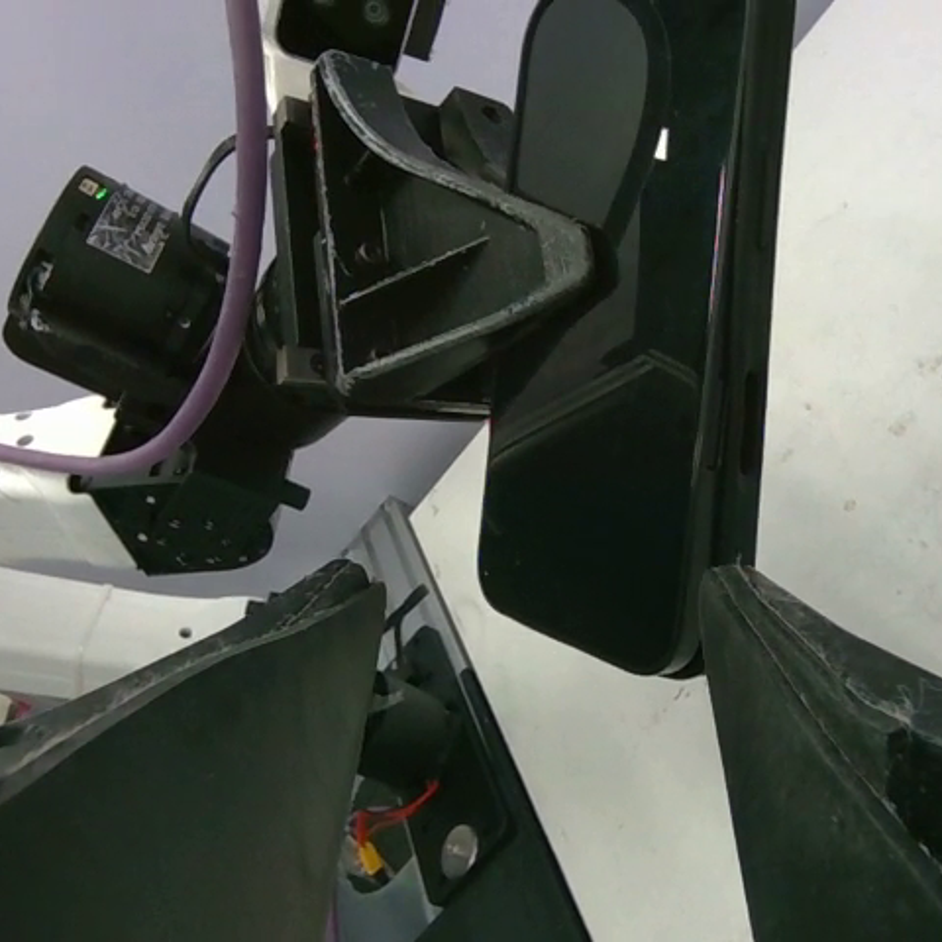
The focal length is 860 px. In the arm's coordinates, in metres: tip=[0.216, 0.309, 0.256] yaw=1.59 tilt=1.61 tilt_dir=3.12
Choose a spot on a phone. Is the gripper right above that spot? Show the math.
Phone: at (650, 106)
Where the gripper would land: (656, 646)
Offset right in the picture ≈ 0.049 m
Offset up in the picture ≈ 0.081 m
Picture right, in the arm's axes = (cos(yaw), sin(yaw)) = (cos(1.59), sin(1.59)) = (-0.019, 1.000)
Picture up, in the arm's axes = (-sin(yaw), cos(yaw)) = (-1.000, -0.019)
Move = offset right × picture right + offset up × picture up = 0.049 × (-0.019, 1.000) + 0.081 × (-1.000, -0.019) = (-0.082, 0.047) m
Goal = tip + move = (0.216, 0.309) + (-0.082, 0.047) = (0.134, 0.356) m
Length of the move = √((-0.082)² + 0.047²) = 0.095 m
Lined up (within 0.02 m)? 0.095 ≥ 0.02, so no
